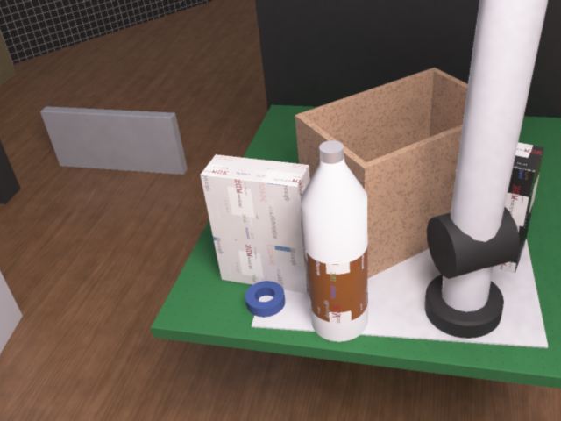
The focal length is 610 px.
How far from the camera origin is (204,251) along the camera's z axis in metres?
1.109

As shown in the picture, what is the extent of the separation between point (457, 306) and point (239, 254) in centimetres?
34.8

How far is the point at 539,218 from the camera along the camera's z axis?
109.4cm

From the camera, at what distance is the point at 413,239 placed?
1018 mm

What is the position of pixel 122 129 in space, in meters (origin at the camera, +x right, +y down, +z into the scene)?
(-0.606, -0.311, 2.388)

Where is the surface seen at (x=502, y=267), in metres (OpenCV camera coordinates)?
(0.366, 0.095, 0.992)

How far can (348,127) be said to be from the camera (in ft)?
3.534

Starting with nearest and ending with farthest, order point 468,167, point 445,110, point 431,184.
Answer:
point 468,167 → point 431,184 → point 445,110

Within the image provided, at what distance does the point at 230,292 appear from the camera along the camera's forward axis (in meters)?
1.018

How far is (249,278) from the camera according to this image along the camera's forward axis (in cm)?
101.6

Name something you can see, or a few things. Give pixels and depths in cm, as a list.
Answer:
- box (258, 219): 93.0 cm
- bottle (336, 247): 79.8 cm

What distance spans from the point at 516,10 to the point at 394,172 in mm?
349

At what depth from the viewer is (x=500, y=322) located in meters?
0.907

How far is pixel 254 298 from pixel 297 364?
2.429 ft

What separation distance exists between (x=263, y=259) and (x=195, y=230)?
3.986 ft

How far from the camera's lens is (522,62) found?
63.7cm

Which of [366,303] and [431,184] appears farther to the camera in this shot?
[431,184]

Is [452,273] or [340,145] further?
[452,273]
